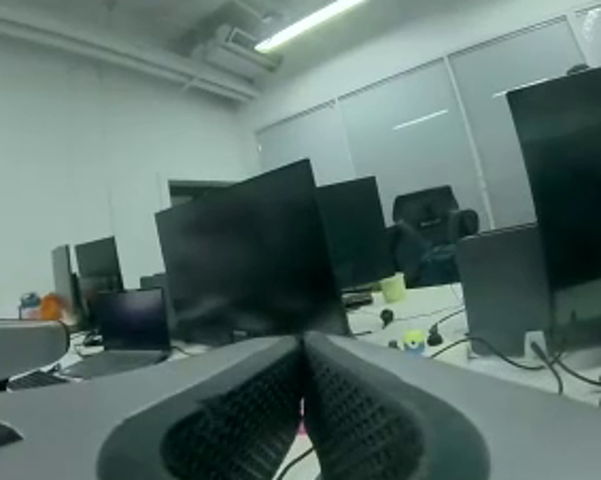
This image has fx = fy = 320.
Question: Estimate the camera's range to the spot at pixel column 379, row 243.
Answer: 1.19 m

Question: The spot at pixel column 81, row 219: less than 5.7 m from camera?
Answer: yes

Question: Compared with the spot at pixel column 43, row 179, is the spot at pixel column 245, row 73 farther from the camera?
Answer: yes

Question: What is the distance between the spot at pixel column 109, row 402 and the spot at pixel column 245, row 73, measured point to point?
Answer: 4.42 m

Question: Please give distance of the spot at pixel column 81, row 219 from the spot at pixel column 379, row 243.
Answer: 2.55 m

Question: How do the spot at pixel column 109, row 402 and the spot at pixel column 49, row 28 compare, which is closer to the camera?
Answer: the spot at pixel column 109, row 402

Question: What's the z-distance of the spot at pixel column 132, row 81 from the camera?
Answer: 2.95 m

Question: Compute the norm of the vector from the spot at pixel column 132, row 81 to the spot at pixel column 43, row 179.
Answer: 1.44 m

